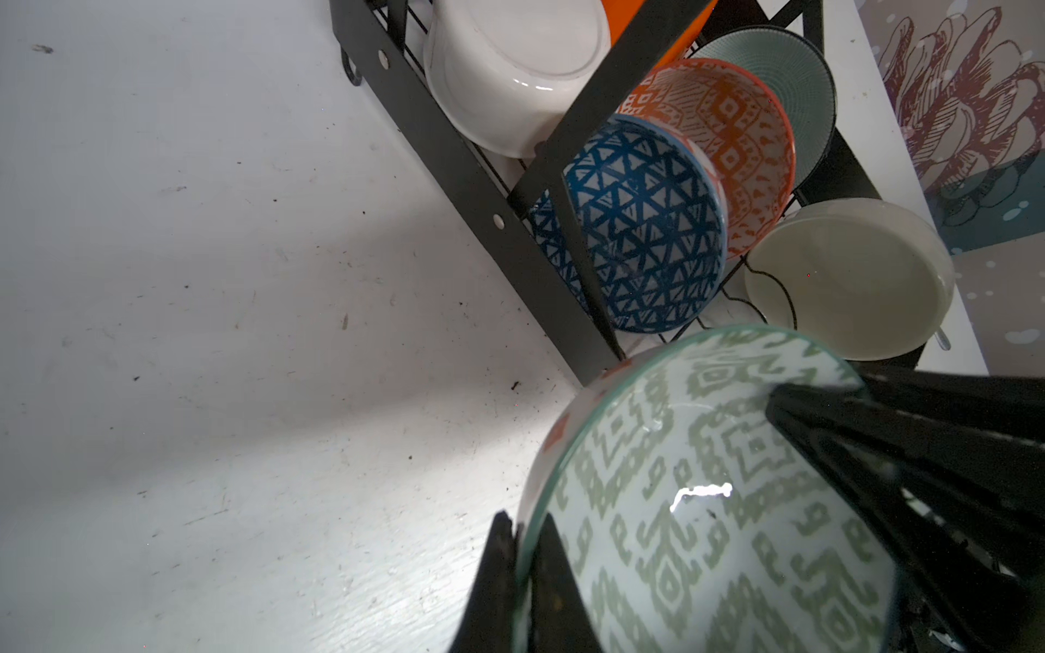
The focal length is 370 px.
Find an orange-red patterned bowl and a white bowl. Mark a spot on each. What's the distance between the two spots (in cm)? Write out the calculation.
Orange-red patterned bowl: pixel (702, 96), depth ~ 23.2 cm
White bowl: pixel (858, 259), depth ~ 24.5 cm
Gap in the image plane ~ 14.6 cm
Depth gap = 24.5 - 23.2 = 1.3 cm
Straight-line distance = sqrt(gap in the image plane**2 + depth gap**2) = sqrt(14.6**2 + 1.3**2) = 14.7 cm
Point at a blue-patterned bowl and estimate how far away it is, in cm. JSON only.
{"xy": [644, 184], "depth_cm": 18.2}
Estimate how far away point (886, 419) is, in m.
0.091
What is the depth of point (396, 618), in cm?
19.4
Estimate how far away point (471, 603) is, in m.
0.066
